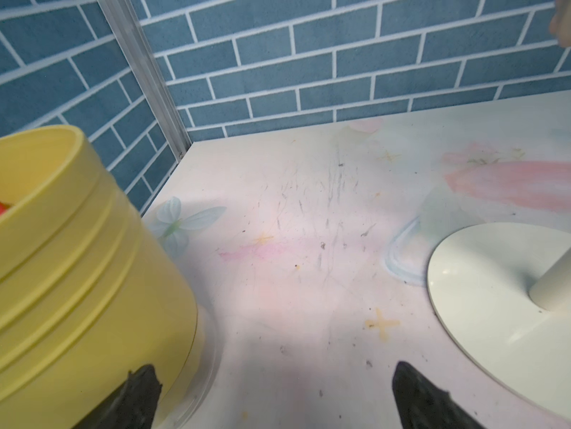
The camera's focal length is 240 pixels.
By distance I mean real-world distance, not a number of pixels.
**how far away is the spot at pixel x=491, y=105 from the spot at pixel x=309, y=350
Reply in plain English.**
Estimated: 427 millimeters.

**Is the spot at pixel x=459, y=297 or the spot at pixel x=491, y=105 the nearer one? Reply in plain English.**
Pretty sure it's the spot at pixel x=459, y=297.

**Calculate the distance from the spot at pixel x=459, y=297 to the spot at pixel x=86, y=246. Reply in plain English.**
About 226 millimeters apart.

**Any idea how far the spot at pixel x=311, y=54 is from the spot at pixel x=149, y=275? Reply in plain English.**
About 398 millimeters.

